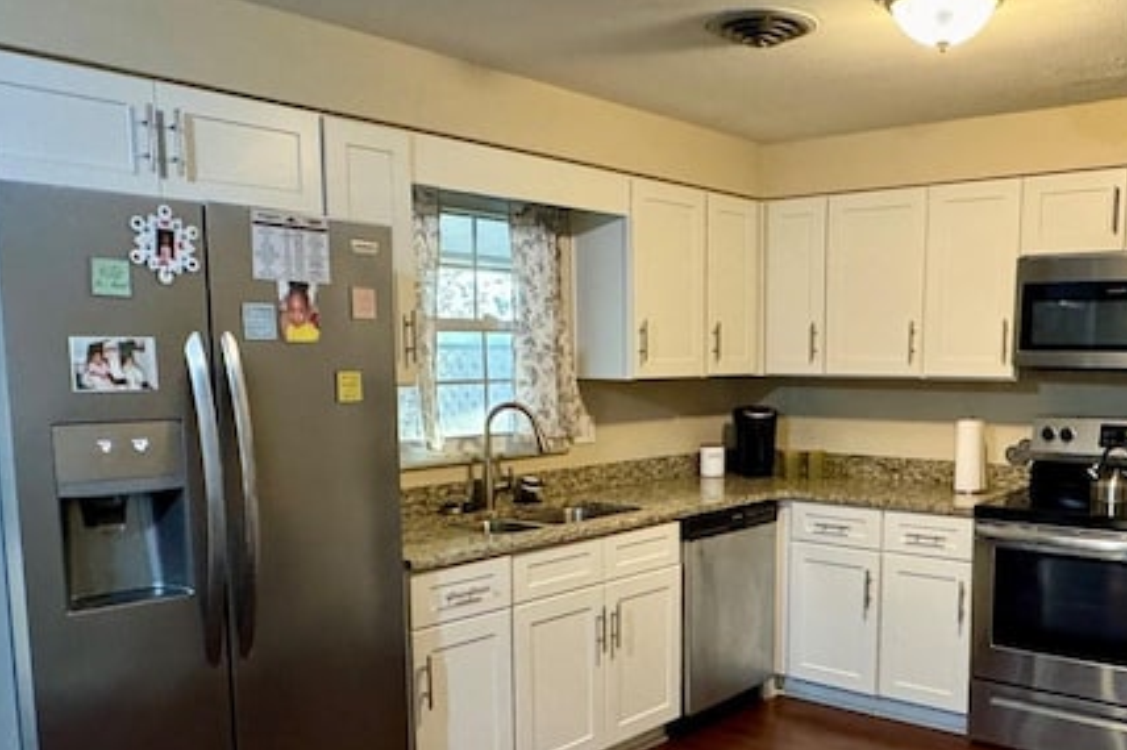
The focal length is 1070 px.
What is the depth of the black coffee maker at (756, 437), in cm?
492.2
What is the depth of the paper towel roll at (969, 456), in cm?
437.9
